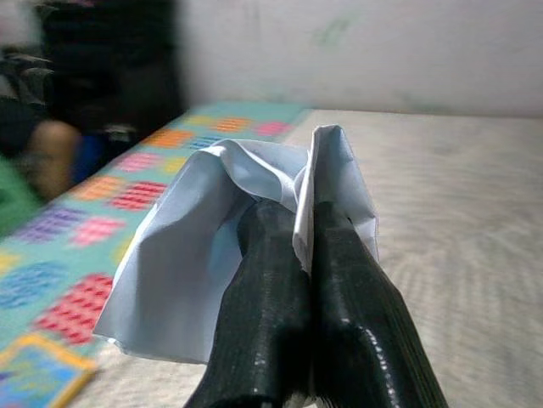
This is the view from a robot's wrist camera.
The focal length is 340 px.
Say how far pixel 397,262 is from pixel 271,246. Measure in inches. 25.8in
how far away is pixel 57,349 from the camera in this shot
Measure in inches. 22.3in
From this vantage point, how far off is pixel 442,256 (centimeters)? 67.4cm
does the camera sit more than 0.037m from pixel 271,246 yes
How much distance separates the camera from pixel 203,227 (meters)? 0.102m
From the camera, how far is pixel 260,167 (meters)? 0.101m
